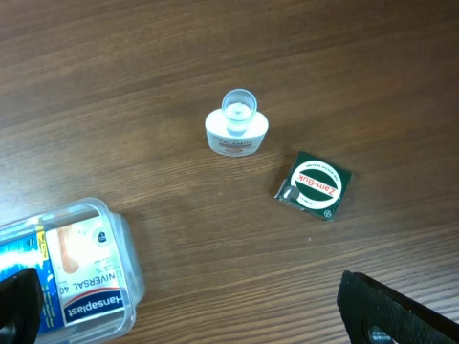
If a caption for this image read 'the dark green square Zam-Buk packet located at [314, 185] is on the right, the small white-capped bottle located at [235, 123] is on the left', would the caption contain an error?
no

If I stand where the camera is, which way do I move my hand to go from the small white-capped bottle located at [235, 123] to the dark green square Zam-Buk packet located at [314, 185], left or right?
right

